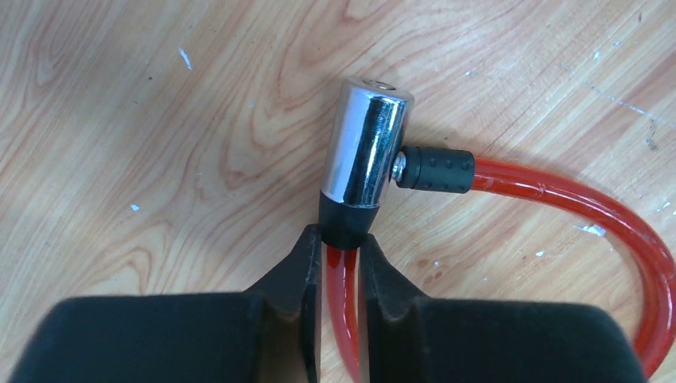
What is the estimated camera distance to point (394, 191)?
14.5 centimetres

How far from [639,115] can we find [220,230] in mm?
180

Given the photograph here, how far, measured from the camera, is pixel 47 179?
0.132 metres

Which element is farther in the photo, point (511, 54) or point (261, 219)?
point (261, 219)

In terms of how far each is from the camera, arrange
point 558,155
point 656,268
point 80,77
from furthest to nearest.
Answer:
point 656,268 > point 558,155 > point 80,77

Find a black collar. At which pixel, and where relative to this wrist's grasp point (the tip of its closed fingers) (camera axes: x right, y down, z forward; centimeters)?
(347, 224), offset (0.2, -0.8, -2.2)

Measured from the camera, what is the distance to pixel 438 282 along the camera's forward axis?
0.168 m

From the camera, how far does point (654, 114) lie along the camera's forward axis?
14.0 cm

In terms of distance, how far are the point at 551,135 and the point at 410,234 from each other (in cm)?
7.1

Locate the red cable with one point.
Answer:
(342, 295)

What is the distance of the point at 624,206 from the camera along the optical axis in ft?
0.508

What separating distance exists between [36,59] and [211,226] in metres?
0.082

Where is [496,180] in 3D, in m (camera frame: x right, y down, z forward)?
(0.061, -0.006, 0.137)

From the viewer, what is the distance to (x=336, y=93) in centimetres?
12.7

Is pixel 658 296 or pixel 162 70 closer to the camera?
pixel 162 70

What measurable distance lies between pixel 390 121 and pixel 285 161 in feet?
0.152

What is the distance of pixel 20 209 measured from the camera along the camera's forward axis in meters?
0.136

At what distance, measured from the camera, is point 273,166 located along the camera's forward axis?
0.137 metres

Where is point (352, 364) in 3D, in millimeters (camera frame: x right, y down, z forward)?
(4, 88, 179)
